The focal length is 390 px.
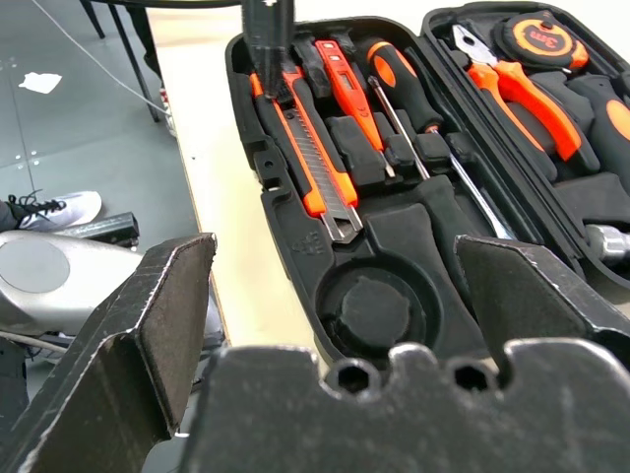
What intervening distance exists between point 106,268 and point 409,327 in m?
0.305

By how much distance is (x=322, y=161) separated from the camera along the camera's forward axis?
0.221 m

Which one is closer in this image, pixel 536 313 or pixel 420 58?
pixel 536 313

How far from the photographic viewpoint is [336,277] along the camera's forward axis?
190 mm

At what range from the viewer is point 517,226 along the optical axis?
214 mm

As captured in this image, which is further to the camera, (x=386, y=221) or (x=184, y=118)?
(x=184, y=118)

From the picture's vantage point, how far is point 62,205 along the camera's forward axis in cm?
97.6

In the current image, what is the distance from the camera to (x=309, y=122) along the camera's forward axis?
0.772 feet

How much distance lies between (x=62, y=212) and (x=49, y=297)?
773 mm

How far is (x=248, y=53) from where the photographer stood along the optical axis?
0.270 m

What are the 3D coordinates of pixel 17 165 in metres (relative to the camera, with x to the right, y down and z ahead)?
(-0.824, -0.195, 1.082)

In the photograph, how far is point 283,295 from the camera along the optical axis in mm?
200

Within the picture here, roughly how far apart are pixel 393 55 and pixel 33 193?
1.096m

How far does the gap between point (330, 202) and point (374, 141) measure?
5.5 cm

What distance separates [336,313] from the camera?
0.599 ft

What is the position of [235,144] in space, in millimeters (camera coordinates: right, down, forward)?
(-49, -58, 251)

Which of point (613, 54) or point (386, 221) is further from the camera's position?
point (613, 54)

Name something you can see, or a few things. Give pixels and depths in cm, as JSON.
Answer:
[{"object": "tape measure", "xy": [536, 33], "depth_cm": 29.5}]
